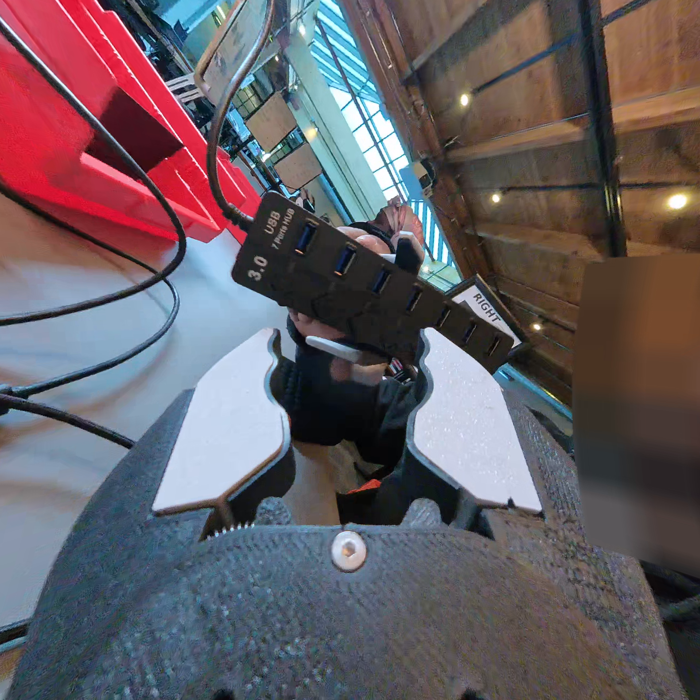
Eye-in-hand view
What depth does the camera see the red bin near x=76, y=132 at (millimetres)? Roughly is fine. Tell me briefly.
178 millimeters.
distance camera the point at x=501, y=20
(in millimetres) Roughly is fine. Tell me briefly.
Depth: 2751 millimeters.
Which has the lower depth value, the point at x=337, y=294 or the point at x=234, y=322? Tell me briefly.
I'd say the point at x=337, y=294.
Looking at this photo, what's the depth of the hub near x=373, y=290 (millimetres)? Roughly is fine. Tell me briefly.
The camera is 156 millimeters from the hub near x=373, y=290.
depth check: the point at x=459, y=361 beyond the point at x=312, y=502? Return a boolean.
False
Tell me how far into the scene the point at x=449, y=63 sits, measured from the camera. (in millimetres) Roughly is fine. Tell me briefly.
Its depth is about 3618 millimeters.
